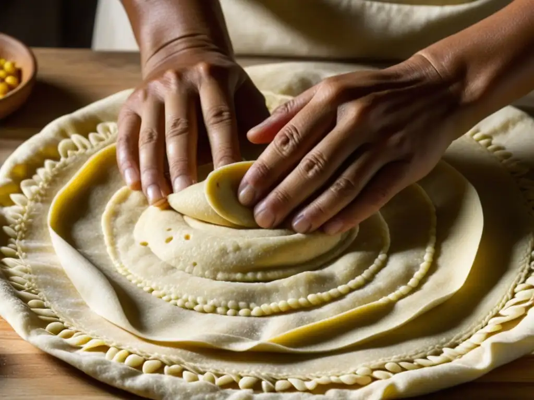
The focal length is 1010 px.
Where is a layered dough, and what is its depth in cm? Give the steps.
Pixel: (232, 289)
Edges: (59, 257), (466, 270)
Apparent span = √((466 − 59)² + (270 − 257)²) = 407 px
Actual span ≈ 30.6 cm
Distance from the camera = focal length × actual span ÷ apparent span = 1010 × 30.6 ÷ 407 = 75.9 cm
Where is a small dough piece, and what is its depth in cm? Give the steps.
Pixel: (228, 194)
Edges: (222, 166), (238, 224)
Apparent span = √((238 − 222)² + (224 − 166)²) = 60 px
Actual span ≈ 4.6 cm
Distance from the camera = focal length × actual span ÷ apparent span = 1010 × 4.6 ÷ 60 = 77.4 cm
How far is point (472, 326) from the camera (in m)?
0.732
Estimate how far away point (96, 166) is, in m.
0.851
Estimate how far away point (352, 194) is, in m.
0.771
